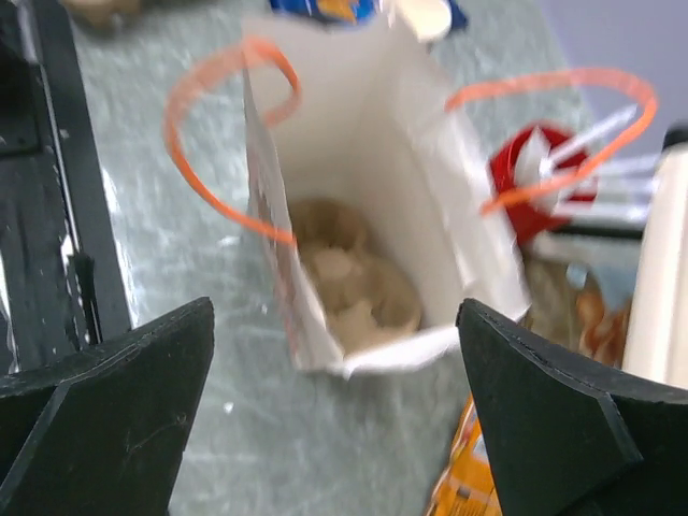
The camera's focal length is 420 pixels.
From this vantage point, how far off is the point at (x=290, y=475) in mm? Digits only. 424
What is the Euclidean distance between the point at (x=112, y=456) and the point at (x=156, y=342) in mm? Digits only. 27
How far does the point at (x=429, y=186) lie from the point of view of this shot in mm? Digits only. 305
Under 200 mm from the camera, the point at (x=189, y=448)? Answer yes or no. no
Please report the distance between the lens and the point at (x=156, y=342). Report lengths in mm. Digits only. 105
